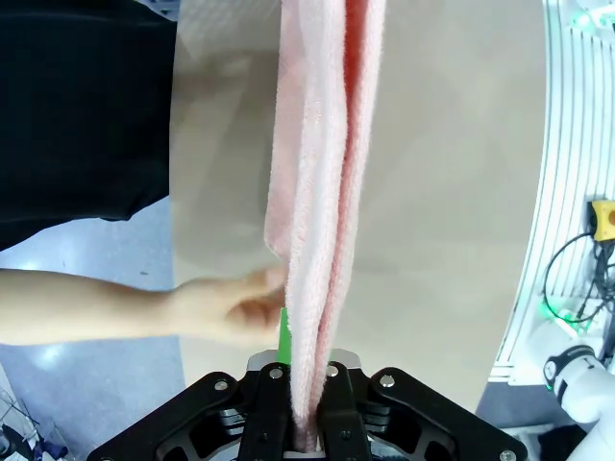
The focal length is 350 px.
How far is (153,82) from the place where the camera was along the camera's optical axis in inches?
18.77

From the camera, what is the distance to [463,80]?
44.1cm

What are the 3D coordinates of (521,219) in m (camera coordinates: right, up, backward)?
(0.339, 0.026, -0.479)

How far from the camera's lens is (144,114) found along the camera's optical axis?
47.8 cm

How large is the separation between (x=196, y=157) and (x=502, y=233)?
501 mm

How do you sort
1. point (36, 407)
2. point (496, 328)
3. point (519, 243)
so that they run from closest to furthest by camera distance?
1. point (519, 243)
2. point (496, 328)
3. point (36, 407)

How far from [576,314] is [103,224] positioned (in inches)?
77.35

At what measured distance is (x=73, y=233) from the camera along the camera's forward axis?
1662 mm

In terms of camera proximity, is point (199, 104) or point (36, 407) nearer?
point (199, 104)

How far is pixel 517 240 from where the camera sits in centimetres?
48.8

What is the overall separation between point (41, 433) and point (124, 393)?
1656mm

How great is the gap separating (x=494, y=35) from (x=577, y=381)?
0.618 m

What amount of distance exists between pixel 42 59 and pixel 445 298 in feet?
2.169

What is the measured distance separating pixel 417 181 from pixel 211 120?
1.077 ft

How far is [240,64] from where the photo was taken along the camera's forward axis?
1.585 ft

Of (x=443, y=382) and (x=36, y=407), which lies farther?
(x=36, y=407)

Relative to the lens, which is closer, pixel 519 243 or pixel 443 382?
pixel 519 243

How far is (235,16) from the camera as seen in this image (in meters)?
0.464

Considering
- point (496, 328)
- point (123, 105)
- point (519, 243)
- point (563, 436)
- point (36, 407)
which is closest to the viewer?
point (123, 105)

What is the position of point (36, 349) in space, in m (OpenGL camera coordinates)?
(-2.083, -0.874, -2.017)

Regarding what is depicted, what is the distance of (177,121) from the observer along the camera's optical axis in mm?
521

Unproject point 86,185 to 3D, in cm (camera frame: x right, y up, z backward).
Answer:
(-31.0, 7.1, -42.2)

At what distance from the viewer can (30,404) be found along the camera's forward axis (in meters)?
2.277
